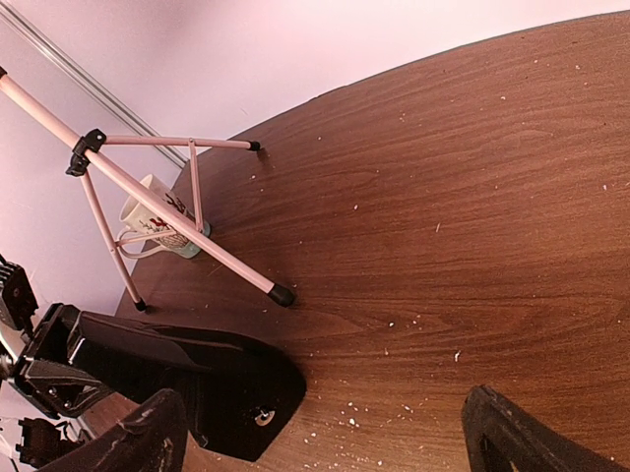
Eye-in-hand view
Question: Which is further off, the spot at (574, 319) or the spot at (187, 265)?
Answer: spot at (187, 265)

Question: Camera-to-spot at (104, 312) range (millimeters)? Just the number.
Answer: 684

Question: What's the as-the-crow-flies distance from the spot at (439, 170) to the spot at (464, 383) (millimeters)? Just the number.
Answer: 217

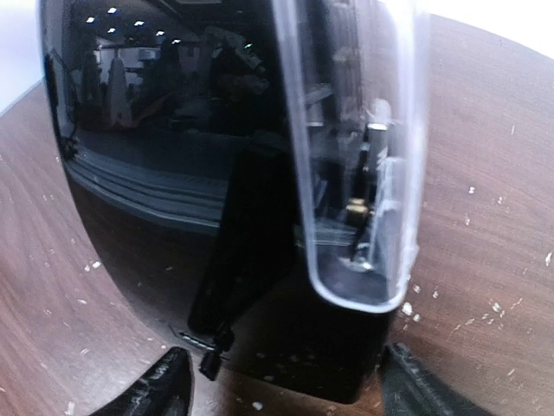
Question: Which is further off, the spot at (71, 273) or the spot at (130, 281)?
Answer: spot at (71, 273)

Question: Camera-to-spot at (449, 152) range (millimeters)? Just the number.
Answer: 178

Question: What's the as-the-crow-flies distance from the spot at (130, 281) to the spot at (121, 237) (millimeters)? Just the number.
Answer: 22

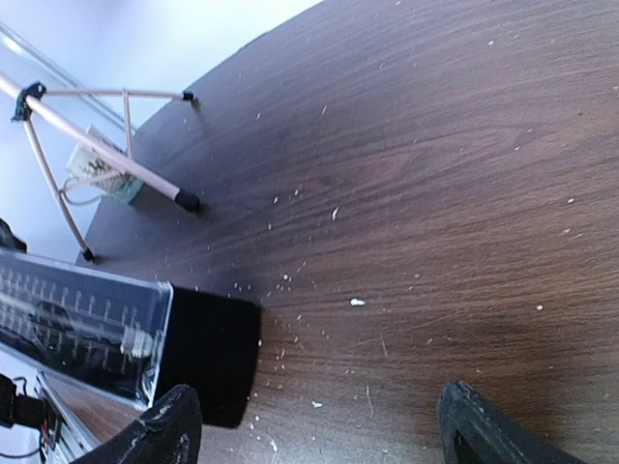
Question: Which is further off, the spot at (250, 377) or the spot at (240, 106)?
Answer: spot at (240, 106)

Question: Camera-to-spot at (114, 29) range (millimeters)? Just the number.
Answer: 554

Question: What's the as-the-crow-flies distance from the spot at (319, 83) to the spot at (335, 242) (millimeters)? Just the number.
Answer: 199

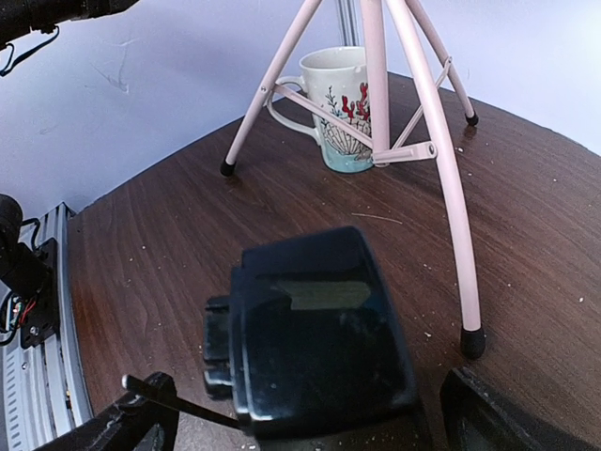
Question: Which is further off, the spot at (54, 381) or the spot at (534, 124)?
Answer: spot at (534, 124)

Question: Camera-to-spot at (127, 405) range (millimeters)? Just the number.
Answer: 67

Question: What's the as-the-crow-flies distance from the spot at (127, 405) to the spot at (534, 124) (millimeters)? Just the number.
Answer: 591

